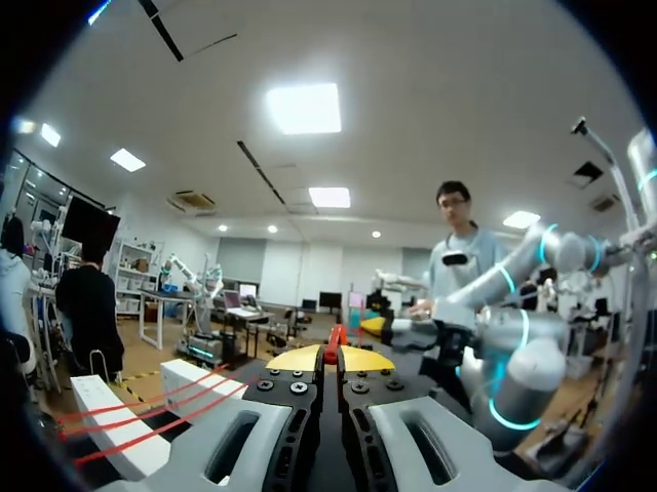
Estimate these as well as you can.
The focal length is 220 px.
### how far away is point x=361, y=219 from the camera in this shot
3.98 meters.

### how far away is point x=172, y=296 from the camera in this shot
It's roughly 2.35 meters from the lens.

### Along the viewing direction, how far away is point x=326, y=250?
It's about 5.08 meters away.

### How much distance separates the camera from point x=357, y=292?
It's about 4.59 meters away.

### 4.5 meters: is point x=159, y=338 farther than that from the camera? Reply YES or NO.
NO

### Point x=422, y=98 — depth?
Roughly 1.37 meters from the viewpoint.

